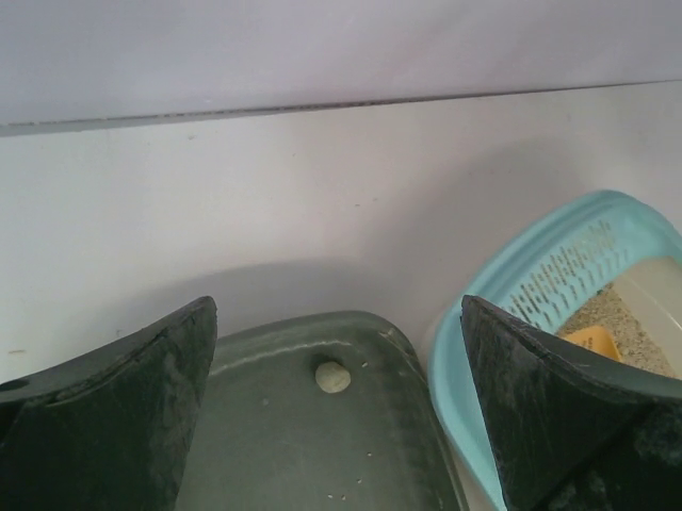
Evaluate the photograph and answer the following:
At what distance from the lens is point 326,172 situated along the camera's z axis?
1.445 feet

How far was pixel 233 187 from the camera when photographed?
0.408 metres

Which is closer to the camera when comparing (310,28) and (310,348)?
(310,28)

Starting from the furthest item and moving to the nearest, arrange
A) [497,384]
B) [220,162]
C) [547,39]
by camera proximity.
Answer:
[547,39], [220,162], [497,384]

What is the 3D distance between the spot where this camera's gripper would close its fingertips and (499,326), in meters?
0.057

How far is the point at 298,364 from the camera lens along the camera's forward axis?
382 mm

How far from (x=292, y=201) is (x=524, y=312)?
0.240 meters

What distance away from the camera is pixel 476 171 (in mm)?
498

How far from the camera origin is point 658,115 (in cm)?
62.3

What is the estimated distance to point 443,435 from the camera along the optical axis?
1.133 ft

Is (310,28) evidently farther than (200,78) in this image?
No

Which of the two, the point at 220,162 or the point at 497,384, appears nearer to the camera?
the point at 497,384

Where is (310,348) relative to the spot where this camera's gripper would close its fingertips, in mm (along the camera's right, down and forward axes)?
(-29, 68, 238)

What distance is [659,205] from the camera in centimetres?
57.8

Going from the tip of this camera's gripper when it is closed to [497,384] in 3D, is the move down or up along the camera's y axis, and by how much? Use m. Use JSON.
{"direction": "down", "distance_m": 0.018}

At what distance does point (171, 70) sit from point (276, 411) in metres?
0.309

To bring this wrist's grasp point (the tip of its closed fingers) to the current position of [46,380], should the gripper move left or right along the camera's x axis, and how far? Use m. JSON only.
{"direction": "left", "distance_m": 0.054}

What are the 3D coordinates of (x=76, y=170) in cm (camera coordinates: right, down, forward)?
(-24.2, -7.7, 37.1)

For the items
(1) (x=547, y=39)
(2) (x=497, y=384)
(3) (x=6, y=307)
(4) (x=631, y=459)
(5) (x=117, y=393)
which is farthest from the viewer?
(1) (x=547, y=39)

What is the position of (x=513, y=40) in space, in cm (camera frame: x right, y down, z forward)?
(17.6, -22.5, 42.9)

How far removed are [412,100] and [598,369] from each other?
18.53 inches

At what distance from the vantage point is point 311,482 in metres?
0.363

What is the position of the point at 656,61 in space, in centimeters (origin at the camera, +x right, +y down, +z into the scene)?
(42.9, -26.8, 56.4)

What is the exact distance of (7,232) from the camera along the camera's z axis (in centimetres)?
34.4

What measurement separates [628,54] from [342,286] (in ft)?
1.560

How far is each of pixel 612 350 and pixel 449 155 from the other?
28.4 centimetres

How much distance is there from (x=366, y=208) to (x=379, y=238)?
36mm
